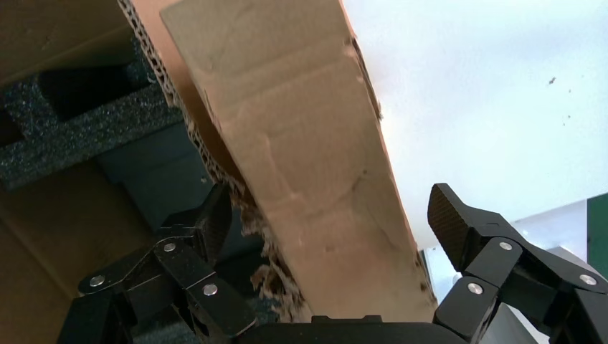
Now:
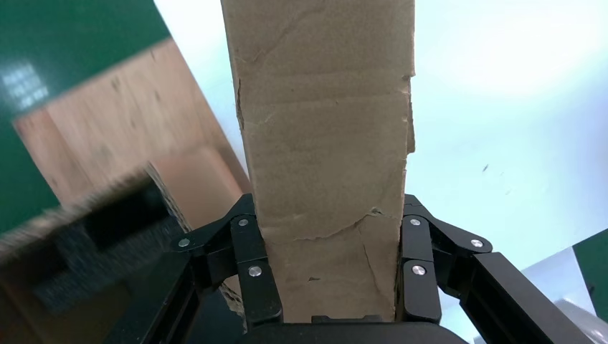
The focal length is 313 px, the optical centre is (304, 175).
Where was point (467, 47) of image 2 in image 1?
out of view
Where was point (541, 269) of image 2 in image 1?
[548, 213]
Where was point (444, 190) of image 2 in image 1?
[491, 104]
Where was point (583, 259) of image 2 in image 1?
[591, 208]
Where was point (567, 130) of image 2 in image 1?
out of view
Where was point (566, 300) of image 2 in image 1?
[562, 247]
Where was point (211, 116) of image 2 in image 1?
out of view
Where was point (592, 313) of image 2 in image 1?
[583, 260]
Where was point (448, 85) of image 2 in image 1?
out of view
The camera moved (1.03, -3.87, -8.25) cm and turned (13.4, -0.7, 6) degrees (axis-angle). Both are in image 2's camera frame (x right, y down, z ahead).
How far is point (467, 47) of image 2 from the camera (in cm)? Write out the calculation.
Same point in image 1: out of view, so can't triangulate
Depth by eye ≈ 39.7 cm
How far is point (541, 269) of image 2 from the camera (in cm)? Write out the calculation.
Same point in image 1: (548, 213)
Lens distortion: small
With the camera's turn undone = (548, 213) rotated by (-13.4, 0.7, -6) degrees = (573, 263)
Disparity in x = 573 - 541 = 32 px
Pixels from centre = 573 - 304 = 269 px
Depth = (focal length * move right - pixels from centre * move ahead) / disparity = (313 * 1.03 - 269 * (-8.25)) / 32 = (322.39 - (-2219.25)) / 32 = 2541.64 / 32 = 79.4 cm
